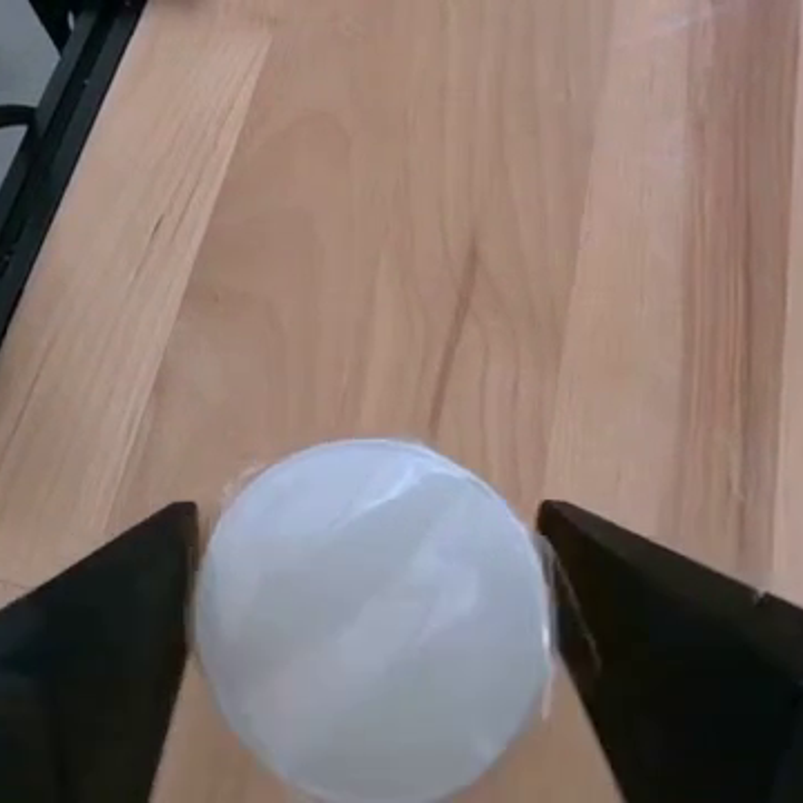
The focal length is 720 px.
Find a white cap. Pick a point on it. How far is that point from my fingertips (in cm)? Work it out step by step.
Where the fingertips would meet: at (366, 525), depth ≈ 10.9 cm
White cap: at (373, 592), depth ≈ 8.9 cm
Forward = object depth − fingertip depth = 8.9 − 10.9 = -2.0 cm
Right of the fingertips ≈ -0.1 cm
Down from the fingertips ≈ 0.5 cm
Distance = √(forward² + right² + down²) = √((-2.0)² + (-0.1)² + 0.5²) = 2.1 cm
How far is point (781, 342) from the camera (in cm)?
16.1
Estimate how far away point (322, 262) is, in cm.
18.4
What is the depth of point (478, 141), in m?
0.190
